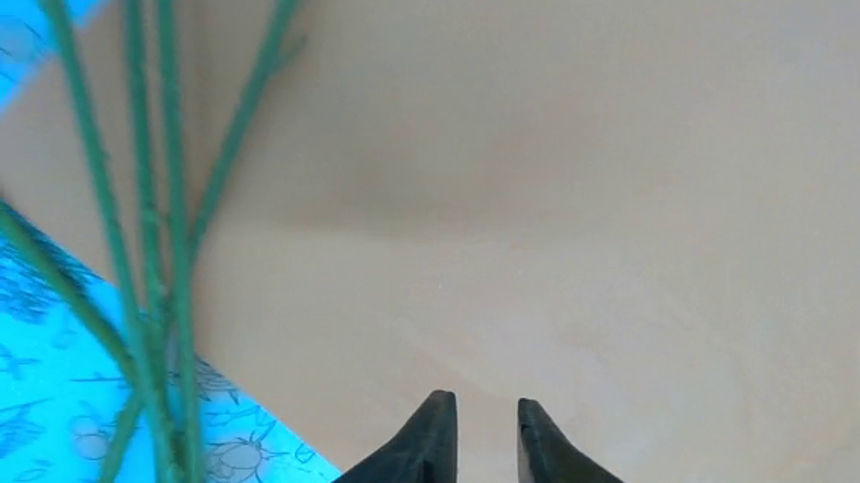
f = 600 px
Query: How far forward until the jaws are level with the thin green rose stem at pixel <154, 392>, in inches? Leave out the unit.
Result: 0.9
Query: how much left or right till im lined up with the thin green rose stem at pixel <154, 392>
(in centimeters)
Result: left: 10.5
